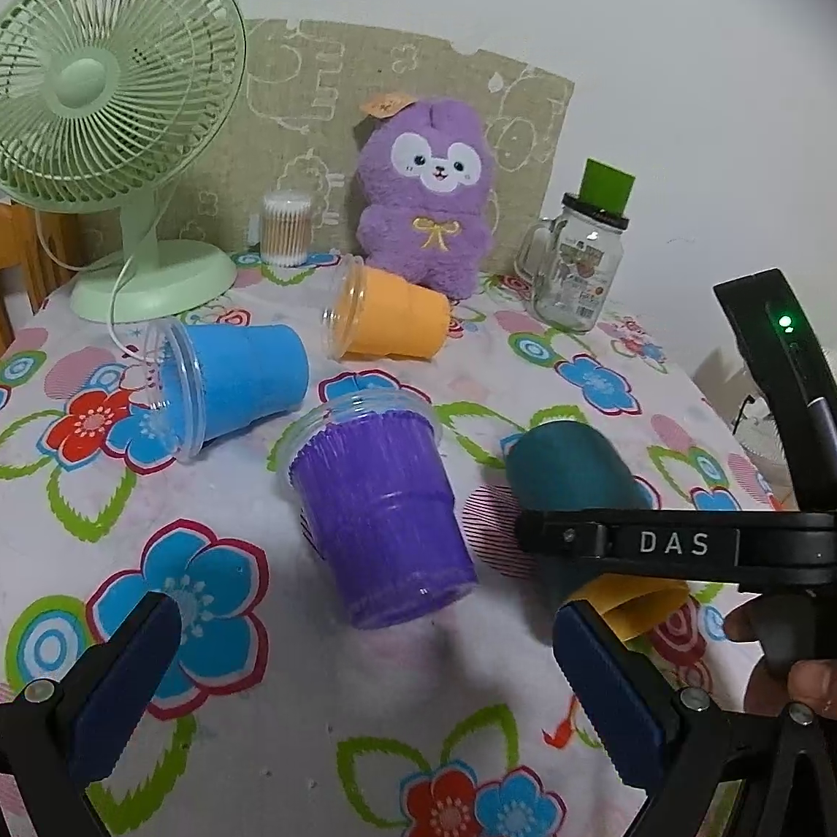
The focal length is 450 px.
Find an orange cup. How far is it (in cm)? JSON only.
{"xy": [377, 315], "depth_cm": 29.2}
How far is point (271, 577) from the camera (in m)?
0.201
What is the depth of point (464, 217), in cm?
38.2
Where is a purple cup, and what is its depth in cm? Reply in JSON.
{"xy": [361, 461], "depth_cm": 17.1}
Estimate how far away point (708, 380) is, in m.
0.693
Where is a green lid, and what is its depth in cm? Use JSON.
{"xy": [605, 187], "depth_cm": 32.5}
